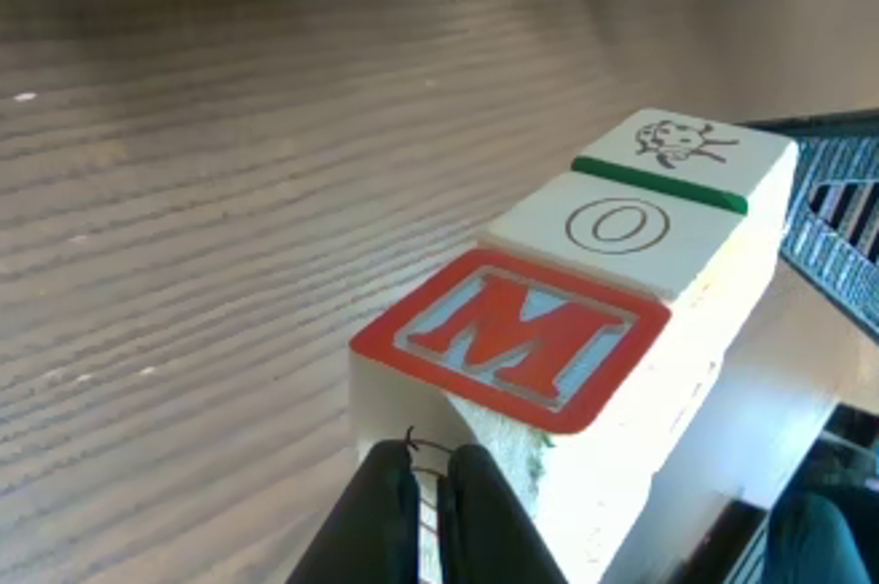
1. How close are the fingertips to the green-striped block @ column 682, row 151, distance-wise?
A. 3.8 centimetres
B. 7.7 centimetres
B. 7.7 centimetres
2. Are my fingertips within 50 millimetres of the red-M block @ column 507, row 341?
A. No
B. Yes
B. Yes
